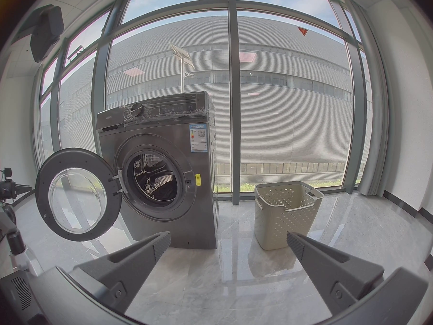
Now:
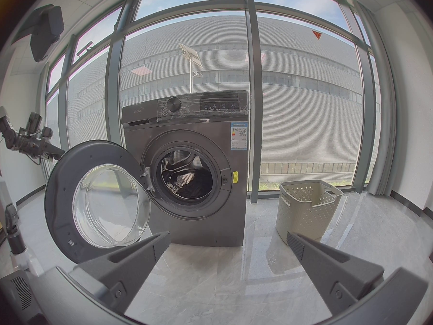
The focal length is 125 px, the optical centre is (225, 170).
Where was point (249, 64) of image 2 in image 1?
[228, 63]
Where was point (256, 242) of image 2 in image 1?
[232, 245]
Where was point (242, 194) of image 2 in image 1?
[209, 196]
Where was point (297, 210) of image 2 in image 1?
[270, 215]
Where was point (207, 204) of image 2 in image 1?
[174, 206]
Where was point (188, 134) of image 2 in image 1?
[151, 137]
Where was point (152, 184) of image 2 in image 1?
[125, 186]
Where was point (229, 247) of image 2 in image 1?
[202, 249]
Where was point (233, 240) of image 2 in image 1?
[206, 243]
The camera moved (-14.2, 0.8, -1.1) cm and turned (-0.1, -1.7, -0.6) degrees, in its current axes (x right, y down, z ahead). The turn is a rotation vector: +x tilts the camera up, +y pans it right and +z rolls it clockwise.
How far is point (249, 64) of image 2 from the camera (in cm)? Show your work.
Same point in image 1: (228, 63)
Lens distortion: too large to triangulate
Depth by eye: about 85.2 cm
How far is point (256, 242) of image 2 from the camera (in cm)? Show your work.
Same point in image 1: (232, 245)
Lens distortion: too large to triangulate
Depth by eye: about 72.4 cm
